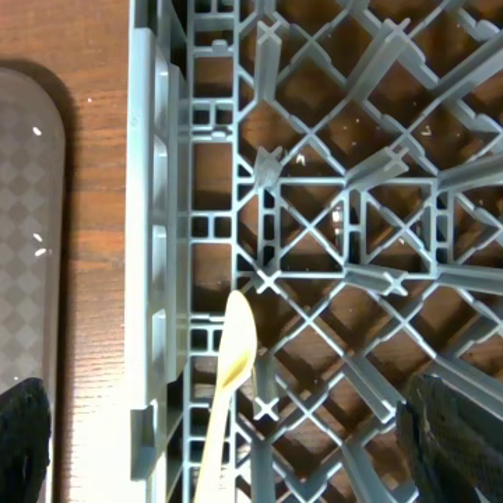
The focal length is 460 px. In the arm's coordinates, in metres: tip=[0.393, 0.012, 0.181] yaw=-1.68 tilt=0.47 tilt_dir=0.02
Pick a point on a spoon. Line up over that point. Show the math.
Spoon: at (239, 327)
Going straight down, the gripper lands at: (237, 323)
Error right in the image ≈ 0.001 m
Error up in the image ≈ -0.002 m
Image right, in the arm's axes = (cos(yaw), sin(yaw)) = (cos(-1.68), sin(-1.68)) = (-0.109, -0.994)
Image up, in the arm's axes = (-sin(yaw), cos(yaw)) = (0.994, -0.109)
Move = error right × image right + error up × image up = 0.001 × (-0.109, -0.994) + (-0.002) × (0.994, -0.109) = (-0.002, -0.001) m
Goal = tip + move = (0.393, 0.012) + (-0.002, -0.001) = (0.391, 0.011) m
Distance to move = √((-0.002)² + (-0.001)²) = 0.002 m
Lined up before the move (within 0.02 m)? 0.002 < 0.02, so yes
